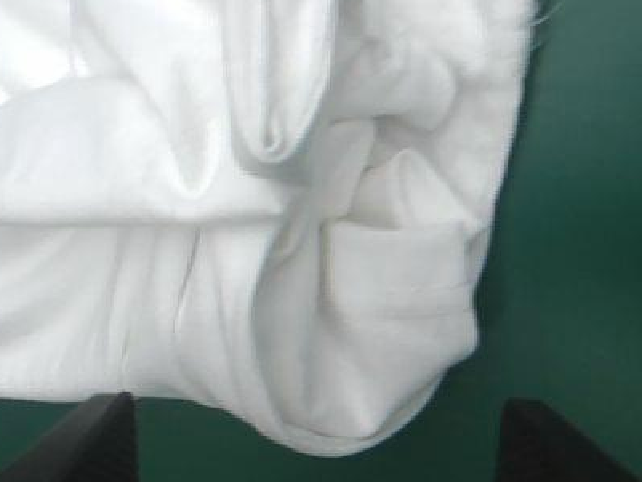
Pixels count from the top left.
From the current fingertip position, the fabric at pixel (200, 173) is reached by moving 2.5cm left, 2.7cm up and 6.3cm forward.
